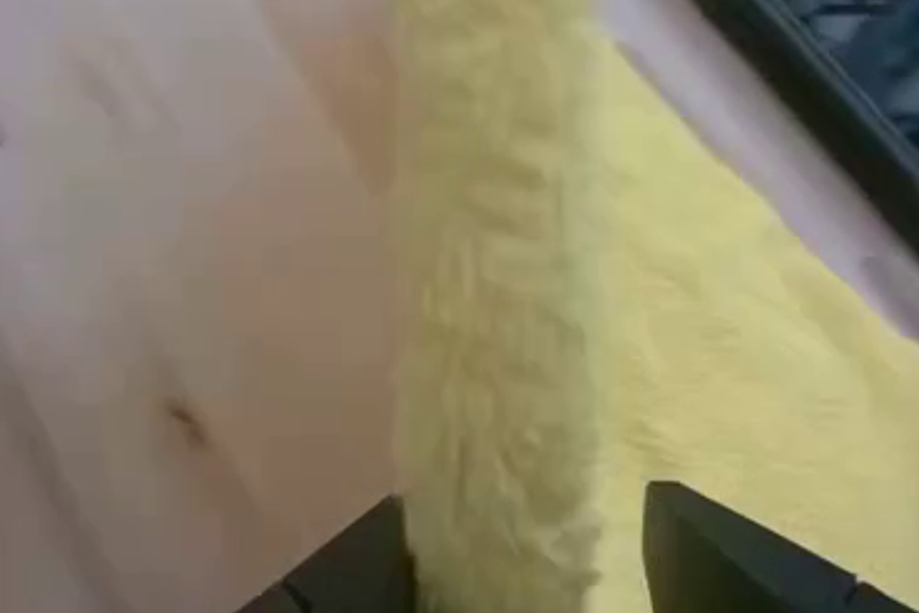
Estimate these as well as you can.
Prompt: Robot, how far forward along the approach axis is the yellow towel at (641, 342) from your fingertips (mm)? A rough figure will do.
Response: 106 millimeters

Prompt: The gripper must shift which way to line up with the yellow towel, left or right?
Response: Right

